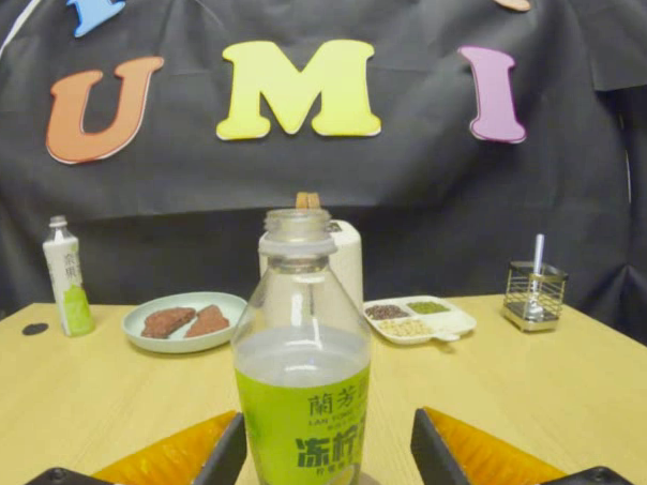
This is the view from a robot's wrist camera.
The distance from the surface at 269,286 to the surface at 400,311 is 429 mm.
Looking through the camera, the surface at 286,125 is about 657 mm away.
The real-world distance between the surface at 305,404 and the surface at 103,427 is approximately 259 mm.
